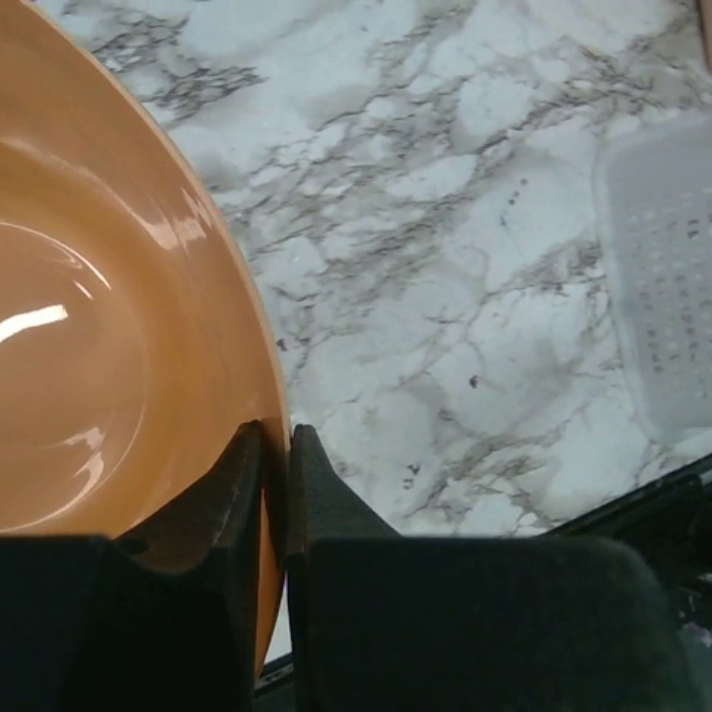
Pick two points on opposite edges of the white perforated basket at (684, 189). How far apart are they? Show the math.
Physical size ≈ 25.9 cm
Opposite edges: (685, 119), (685, 427)
Size in pixels = 427 - 119 = 308 px
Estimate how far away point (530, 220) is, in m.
0.44
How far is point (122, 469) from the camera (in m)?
0.18
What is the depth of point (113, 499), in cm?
17.8
